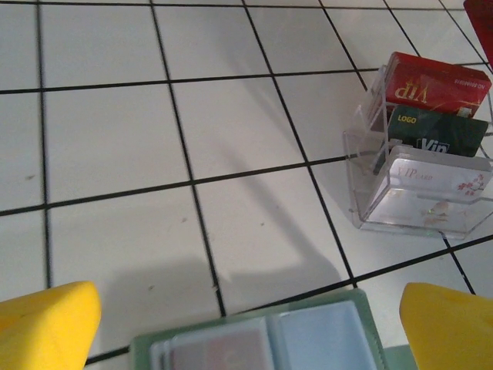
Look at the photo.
Measured at the fingertips, my distance to the dark red VIP credit card at (481, 13) is 0.228 meters.
